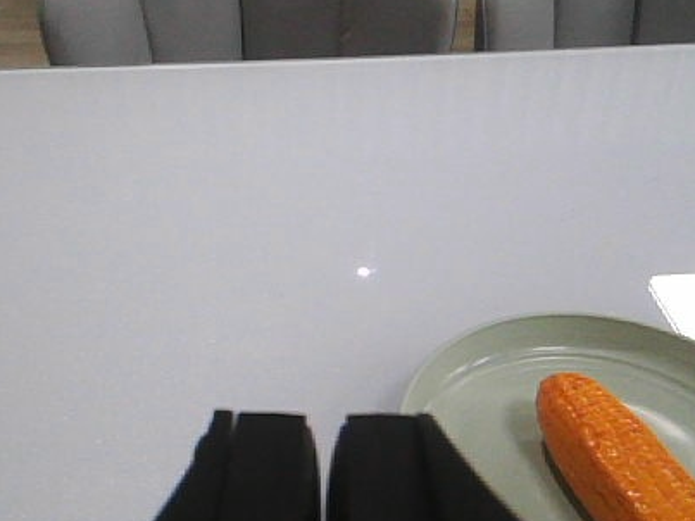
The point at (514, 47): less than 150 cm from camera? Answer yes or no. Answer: Yes
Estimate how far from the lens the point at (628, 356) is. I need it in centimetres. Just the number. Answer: 47.2
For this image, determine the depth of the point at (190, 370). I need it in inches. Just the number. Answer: 19.1
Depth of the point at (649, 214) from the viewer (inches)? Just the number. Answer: 24.6
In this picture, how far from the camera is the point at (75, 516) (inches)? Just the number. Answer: 15.8
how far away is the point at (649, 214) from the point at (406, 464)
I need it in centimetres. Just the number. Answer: 57.0
